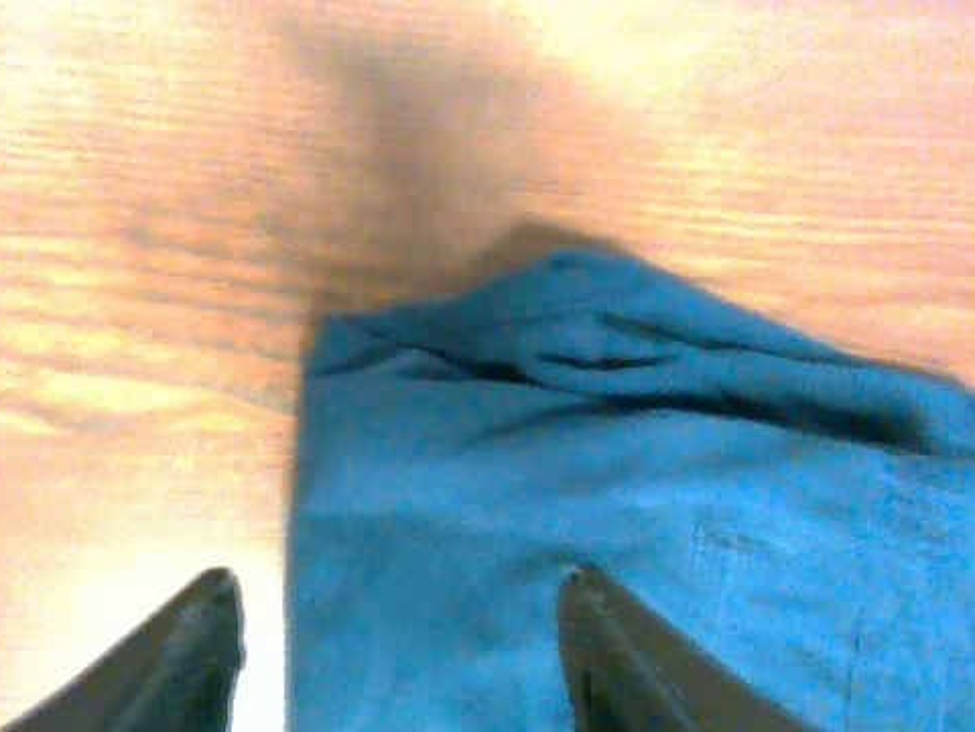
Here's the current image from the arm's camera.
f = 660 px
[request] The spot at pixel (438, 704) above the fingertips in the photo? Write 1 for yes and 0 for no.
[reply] 0.
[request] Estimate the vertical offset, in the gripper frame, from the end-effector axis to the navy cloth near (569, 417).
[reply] Shift 0.055m down.
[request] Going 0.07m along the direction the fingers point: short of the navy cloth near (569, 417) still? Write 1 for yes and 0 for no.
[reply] 1
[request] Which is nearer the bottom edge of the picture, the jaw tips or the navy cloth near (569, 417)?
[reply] The jaw tips are nearer the bottom of the picture than the navy cloth near (569, 417).
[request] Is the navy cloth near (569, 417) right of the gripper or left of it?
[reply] Going by the photo, right.
